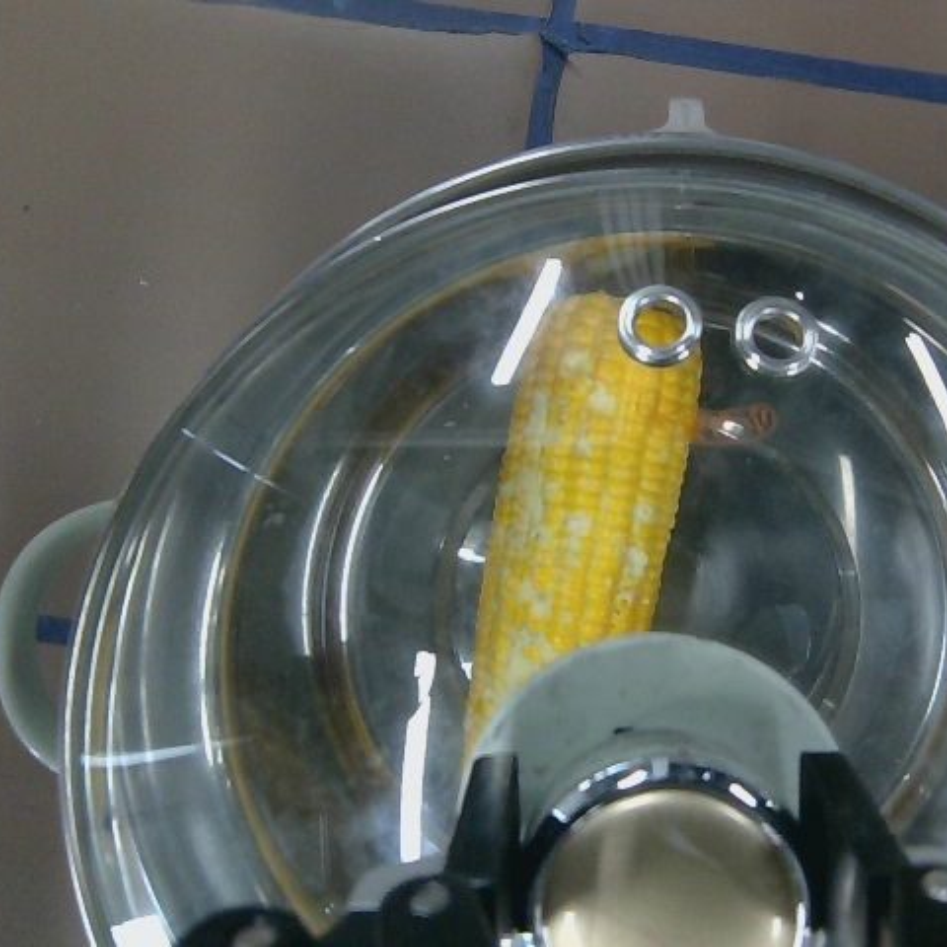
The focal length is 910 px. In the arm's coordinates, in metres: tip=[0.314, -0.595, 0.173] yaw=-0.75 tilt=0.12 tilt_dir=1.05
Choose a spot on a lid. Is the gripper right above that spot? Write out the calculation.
Lid: pixel (912, 482)
Going straight down, the gripper lands at: (659, 810)
Offset right in the image: about 0.075 m
Offset up in the image: about 0.056 m
Image right, in the arm's axes = (cos(yaw), sin(yaw)) = (cos(-0.75), sin(-0.75)) = (0.732, -0.682)
Image up, in the arm's axes = (-sin(yaw), cos(yaw)) = (0.682, 0.732)
Move = offset right * image right + offset up * image up = 0.075 * (0.732, -0.682) + 0.056 * (0.682, 0.732) = (0.093, -0.010) m
Target = tip + move = (0.314, -0.595) + (0.093, -0.010) = (0.407, -0.605) m
Distance to move = sqrt(0.093^2 + (-0.010)^2) = 0.094 m
Lined up (within 0.02 m)? 0.094 >= 0.02, so no
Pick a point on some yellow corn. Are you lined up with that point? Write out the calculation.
Yellow corn: pixel (600, 423)
Going straight down, the gripper lands at: (659, 810)
Offset right in the image: about -0.010 m
Offset up in the image: about 0.073 m
Image right, in the arm's axes = (cos(yaw), sin(yaw)) = (cos(-0.75), sin(-0.75)) = (0.732, -0.682)
Image up, in the arm's axes = (-sin(yaw), cos(yaw)) = (0.682, 0.732)
Move = offset right * image right + offset up * image up = -0.010 * (0.732, -0.682) + 0.073 * (0.682, 0.732) = (0.042, 0.060) m
Target = tip + move = (0.314, -0.595) + (0.042, 0.060) = (0.356, -0.535) m
Distance to move = sqrt(0.042^2 + 0.060^2) = 0.073 m
Lined up (within 0.02 m)? 0.073 >= 0.02, so no
